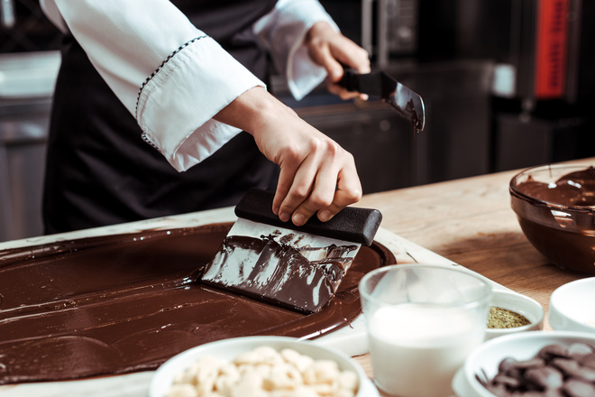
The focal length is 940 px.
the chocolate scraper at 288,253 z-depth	0.928 m
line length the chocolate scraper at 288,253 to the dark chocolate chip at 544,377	0.317 m
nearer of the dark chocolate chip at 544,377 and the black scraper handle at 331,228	the dark chocolate chip
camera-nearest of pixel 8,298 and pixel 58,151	pixel 8,298
